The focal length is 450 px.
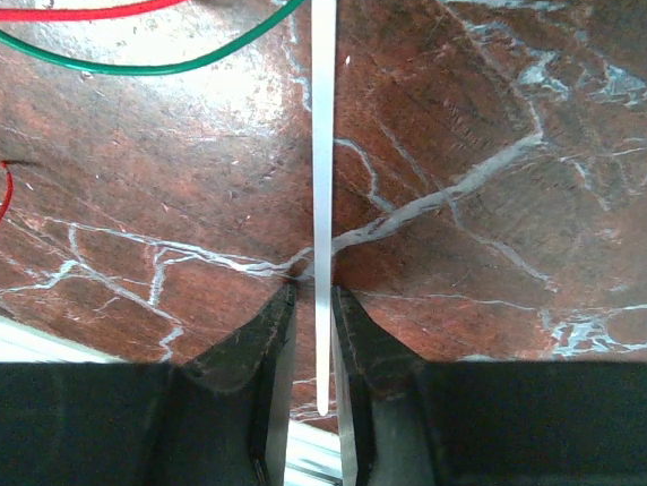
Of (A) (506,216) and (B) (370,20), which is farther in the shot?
(A) (506,216)

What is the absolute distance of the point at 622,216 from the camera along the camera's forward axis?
0.121 m

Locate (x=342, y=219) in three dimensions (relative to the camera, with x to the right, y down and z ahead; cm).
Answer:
(0.5, -0.7, 13.0)

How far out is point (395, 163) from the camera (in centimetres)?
11.6

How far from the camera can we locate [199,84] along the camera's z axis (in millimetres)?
107

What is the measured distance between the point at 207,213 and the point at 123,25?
0.054 m

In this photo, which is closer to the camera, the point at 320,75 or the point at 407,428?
the point at 407,428

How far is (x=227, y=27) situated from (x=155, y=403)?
0.293 ft

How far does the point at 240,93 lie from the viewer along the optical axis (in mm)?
108

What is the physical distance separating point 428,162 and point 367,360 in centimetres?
5.7

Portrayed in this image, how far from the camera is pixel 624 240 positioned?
0.125m

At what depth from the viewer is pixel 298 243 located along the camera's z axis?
0.451ft

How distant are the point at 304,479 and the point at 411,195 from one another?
0.657ft

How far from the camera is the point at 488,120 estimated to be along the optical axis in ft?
0.349

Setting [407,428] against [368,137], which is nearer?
[407,428]

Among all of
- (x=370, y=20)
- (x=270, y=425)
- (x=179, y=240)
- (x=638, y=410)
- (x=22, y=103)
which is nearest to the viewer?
(x=638, y=410)

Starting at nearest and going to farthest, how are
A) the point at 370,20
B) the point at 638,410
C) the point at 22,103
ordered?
the point at 638,410
the point at 370,20
the point at 22,103

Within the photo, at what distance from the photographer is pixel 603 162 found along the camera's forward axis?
0.363 feet

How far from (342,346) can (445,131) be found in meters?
0.058

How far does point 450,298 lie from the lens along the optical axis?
14.7 centimetres

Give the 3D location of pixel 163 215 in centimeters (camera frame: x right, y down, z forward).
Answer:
(-4.9, -0.8, 13.6)

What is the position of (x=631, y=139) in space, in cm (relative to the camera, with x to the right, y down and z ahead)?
(7.4, -2.5, 10.6)

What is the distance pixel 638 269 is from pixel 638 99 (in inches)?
2.18
